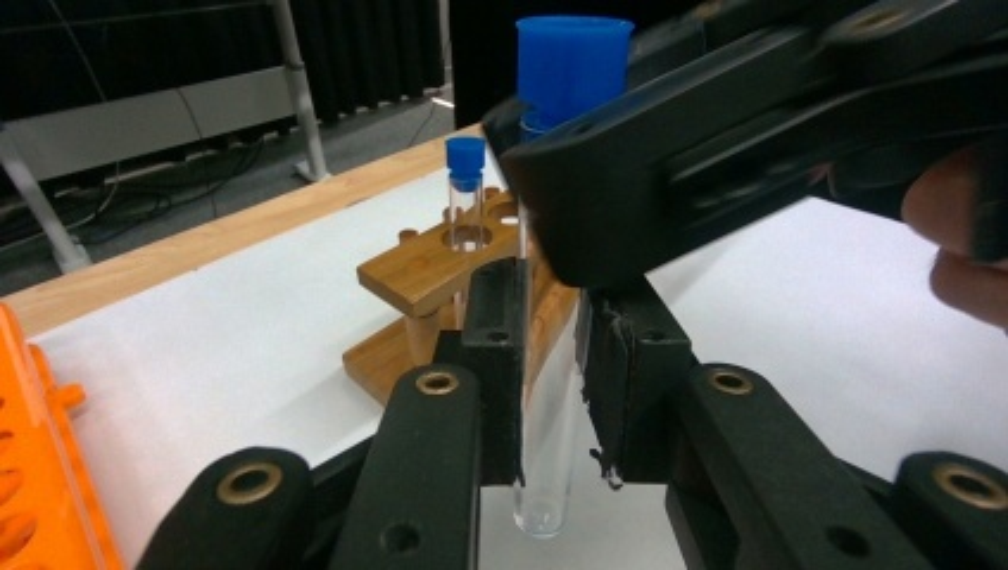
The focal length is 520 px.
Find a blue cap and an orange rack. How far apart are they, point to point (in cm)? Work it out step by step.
Blue cap: pixel (571, 46), depth ≈ 6.2 cm
Orange rack: pixel (53, 526), depth ≈ 16.0 cm
Offset across the image ≈ 18.2 cm
Depth offset = 16.0 - 6.2 = 9.8 cm
Distance = sqrt(offset across the image^2 + depth offset^2) = sqrt(18.2^2 + 9.8^2) = 20.7 cm
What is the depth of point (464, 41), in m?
1.382
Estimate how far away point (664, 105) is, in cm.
6.5
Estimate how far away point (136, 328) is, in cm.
30.3
